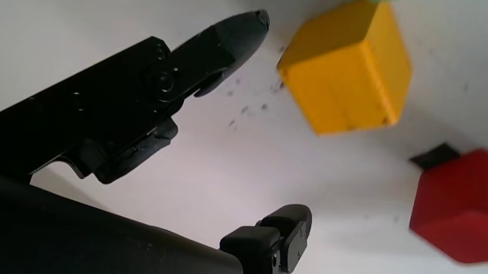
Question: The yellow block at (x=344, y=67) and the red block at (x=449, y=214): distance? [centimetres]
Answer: 11.3 centimetres or so.

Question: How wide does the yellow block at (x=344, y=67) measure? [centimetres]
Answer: Just about 6.4 centimetres.

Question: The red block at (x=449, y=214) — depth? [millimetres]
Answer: About 197 millimetres from the camera.

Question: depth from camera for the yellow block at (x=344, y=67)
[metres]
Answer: It's roughly 0.157 metres from the lens.

